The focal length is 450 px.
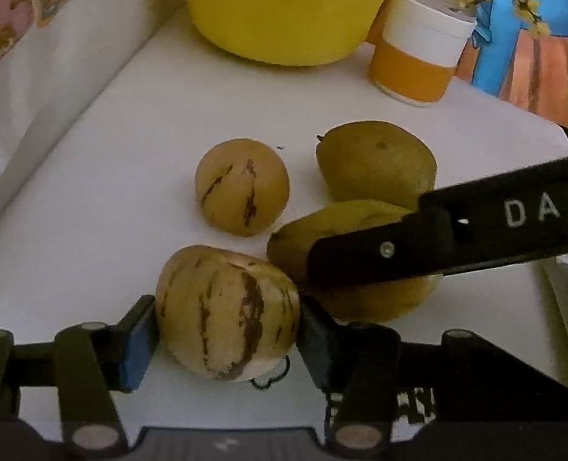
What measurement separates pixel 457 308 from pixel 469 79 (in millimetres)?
645

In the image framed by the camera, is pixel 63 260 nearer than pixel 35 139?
Yes

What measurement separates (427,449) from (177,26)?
42.2cm

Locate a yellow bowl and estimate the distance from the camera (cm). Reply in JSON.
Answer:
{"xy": [278, 21], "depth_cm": 30.7}

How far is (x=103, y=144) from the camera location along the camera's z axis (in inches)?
9.40

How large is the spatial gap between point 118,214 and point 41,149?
0.060 meters

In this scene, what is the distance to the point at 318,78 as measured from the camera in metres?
0.374

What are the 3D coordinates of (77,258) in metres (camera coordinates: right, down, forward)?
(-0.088, 0.013, 0.178)

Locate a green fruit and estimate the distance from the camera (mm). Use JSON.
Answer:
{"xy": [375, 163], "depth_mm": 220}

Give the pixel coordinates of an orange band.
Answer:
(417, 57)

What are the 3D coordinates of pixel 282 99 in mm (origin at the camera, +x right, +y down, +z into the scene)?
(0, -99, 329)

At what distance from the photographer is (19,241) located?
0.570ft

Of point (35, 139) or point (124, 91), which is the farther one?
point (124, 91)

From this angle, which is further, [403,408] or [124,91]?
[124,91]

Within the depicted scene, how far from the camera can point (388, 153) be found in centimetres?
22.0

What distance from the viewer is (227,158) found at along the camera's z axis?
7.95 inches

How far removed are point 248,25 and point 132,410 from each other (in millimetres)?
281

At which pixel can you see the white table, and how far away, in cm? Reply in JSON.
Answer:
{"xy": [115, 166], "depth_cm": 22.7}

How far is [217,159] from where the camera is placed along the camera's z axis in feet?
0.666

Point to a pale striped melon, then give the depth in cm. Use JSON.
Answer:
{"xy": [227, 311], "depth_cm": 12.9}

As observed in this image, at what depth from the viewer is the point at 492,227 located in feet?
0.309

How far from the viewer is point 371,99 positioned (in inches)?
14.67

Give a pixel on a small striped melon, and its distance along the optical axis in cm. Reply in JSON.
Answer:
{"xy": [242, 187], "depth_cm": 19.7}
